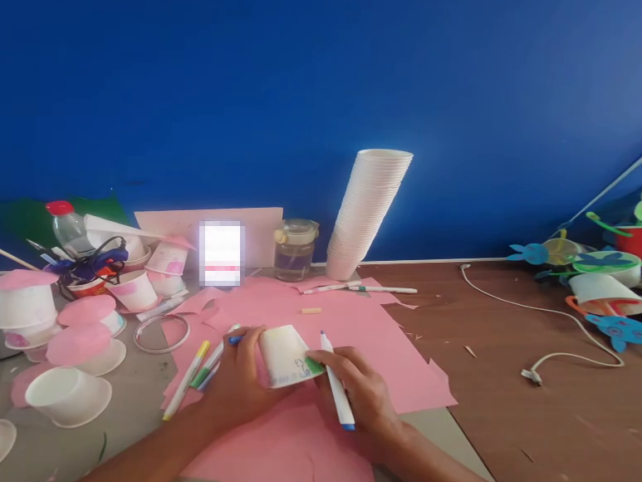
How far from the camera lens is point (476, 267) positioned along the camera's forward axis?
2.169 ft

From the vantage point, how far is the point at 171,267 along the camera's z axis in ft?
1.339

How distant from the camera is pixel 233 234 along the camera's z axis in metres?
0.462

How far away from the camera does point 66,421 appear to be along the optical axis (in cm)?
20.8

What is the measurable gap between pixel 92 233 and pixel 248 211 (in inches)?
10.20

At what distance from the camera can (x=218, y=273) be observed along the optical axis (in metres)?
0.453

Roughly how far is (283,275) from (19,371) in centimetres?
45.6

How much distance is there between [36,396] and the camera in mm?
191

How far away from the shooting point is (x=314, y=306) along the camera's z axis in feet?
1.503

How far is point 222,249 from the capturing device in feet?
1.493

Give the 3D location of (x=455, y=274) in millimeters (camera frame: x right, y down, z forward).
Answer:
(263, 94, 631)

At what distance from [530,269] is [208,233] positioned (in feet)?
2.190

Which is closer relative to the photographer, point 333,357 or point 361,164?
point 333,357

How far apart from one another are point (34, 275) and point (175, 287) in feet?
0.701

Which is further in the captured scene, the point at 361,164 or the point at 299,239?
the point at 299,239

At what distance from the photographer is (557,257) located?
0.676 meters

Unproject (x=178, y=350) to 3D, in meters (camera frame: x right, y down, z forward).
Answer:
(-0.204, 0.214, 0.335)

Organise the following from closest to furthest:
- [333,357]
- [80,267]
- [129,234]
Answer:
[333,357] < [80,267] < [129,234]

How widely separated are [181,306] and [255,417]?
9.54 inches

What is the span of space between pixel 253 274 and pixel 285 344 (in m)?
0.264

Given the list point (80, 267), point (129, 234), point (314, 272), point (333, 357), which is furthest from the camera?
point (314, 272)

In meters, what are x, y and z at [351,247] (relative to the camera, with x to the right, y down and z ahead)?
(0.047, 0.015, 0.480)

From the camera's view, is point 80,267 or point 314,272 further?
point 314,272
